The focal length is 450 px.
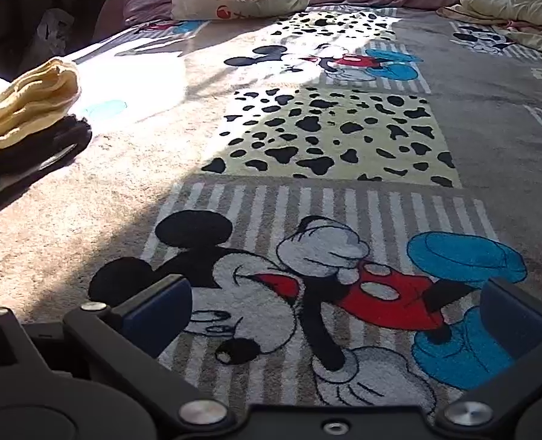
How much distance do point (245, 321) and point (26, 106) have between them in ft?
1.255

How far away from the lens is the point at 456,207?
0.446m

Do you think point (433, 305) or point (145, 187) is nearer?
point (433, 305)

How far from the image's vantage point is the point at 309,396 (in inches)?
11.49

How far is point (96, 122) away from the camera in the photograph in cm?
64.7

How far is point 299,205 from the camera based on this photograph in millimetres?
461

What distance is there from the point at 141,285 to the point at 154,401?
1.071 ft

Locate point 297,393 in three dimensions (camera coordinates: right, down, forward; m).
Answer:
(0.015, 0.120, 0.294)

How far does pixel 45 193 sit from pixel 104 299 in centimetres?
21.1

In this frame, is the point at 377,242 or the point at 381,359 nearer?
the point at 381,359

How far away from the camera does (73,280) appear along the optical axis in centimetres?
38.5

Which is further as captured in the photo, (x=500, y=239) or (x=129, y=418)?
(x=500, y=239)

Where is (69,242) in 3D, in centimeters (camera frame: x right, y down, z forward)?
(-20.6, 2.6, 42.7)

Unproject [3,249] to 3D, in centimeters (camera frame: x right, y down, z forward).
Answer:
(-28.6, 3.7, 41.8)

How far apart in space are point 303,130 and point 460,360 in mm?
372

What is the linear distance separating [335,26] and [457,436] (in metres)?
1.100

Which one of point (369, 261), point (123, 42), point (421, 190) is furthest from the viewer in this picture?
point (123, 42)

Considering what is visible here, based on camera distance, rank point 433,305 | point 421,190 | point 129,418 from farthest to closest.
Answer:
point 421,190 → point 433,305 → point 129,418

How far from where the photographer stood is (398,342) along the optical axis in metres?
0.322

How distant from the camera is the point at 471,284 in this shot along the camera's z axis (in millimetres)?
357

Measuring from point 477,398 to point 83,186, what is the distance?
1.700 ft

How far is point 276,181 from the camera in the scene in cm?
49.5

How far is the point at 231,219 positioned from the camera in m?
0.446
